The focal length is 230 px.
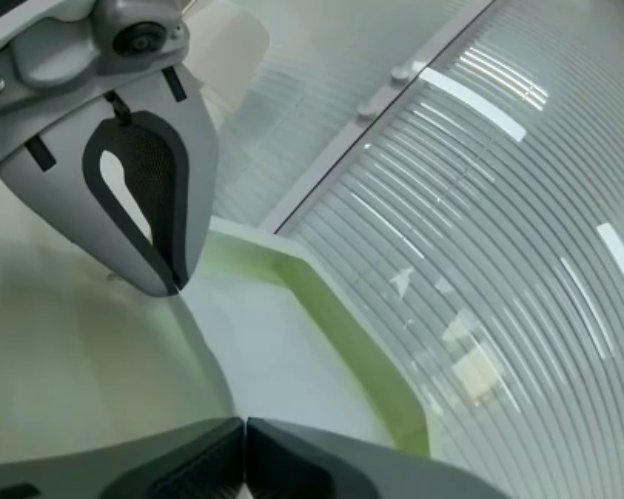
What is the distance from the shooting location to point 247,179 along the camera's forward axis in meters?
0.443

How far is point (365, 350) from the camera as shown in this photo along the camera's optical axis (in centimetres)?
26.5

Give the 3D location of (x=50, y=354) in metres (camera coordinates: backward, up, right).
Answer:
(-0.068, -0.052, -0.146)

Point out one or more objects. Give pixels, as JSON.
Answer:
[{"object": "ribbed glass wall", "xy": [521, 224]}]

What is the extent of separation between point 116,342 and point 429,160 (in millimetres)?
432

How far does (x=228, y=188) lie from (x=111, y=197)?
0.397 meters

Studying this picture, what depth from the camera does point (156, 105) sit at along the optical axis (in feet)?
0.281

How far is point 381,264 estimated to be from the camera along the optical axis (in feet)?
1.164

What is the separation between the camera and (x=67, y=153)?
2.27 inches

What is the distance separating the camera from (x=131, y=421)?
7.9 cm

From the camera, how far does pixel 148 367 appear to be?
10.5 centimetres

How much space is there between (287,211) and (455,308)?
0.938 ft

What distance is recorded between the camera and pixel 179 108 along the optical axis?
9.5 cm

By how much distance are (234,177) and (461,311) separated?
1.464ft

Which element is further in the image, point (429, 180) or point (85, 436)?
point (429, 180)

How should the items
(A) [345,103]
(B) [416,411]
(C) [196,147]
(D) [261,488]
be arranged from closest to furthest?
(D) [261,488]
(C) [196,147]
(B) [416,411]
(A) [345,103]

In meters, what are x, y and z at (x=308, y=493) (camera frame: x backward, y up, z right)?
(-0.048, -0.072, 0.005)

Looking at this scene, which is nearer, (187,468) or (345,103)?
(187,468)
